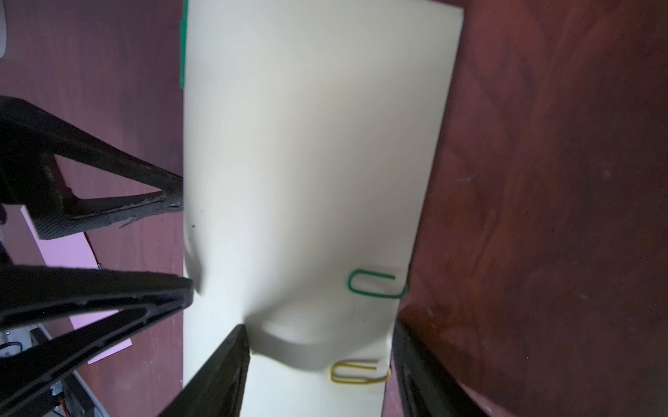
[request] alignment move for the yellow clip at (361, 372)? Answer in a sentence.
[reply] To face the yellow clip at (361, 372) head-on, the hand should translate 0.017 metres right and 0.021 metres down.
